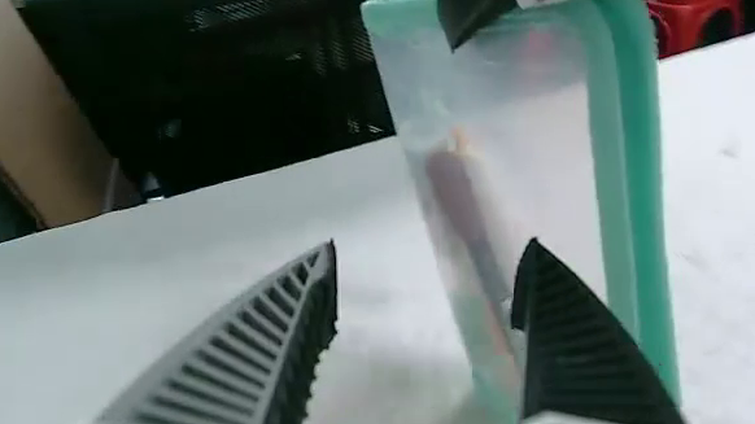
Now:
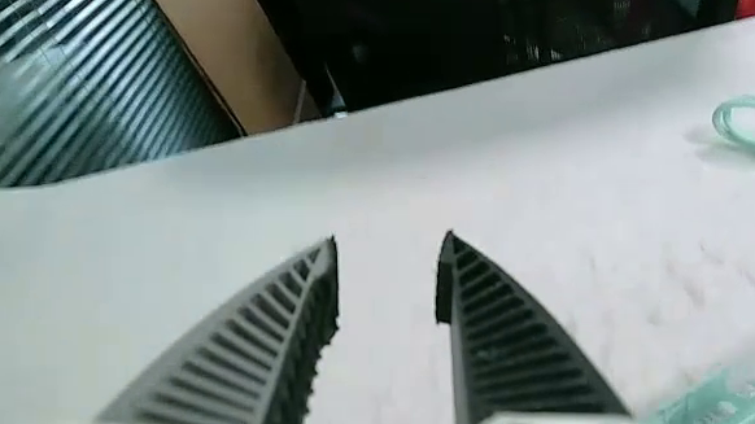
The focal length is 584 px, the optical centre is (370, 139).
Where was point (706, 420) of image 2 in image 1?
out of view
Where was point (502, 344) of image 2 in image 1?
on the gripper
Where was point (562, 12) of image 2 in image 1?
[376, 85]
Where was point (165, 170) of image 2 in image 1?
out of view
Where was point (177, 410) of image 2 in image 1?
on the gripper
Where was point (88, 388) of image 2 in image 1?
out of view
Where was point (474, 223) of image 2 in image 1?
hidden
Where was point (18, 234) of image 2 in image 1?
out of view
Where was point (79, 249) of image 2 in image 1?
out of view
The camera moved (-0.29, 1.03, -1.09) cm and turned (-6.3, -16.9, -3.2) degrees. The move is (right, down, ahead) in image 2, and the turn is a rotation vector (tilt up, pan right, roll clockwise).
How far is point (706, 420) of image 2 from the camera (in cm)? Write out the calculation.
In image 1: out of view, so can't triangulate
Estimated depth ≈ 27.4 cm
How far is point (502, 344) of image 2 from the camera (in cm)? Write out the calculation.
In image 1: it moves with the camera, so can't triangulate
Estimated depth ≈ 9.8 cm
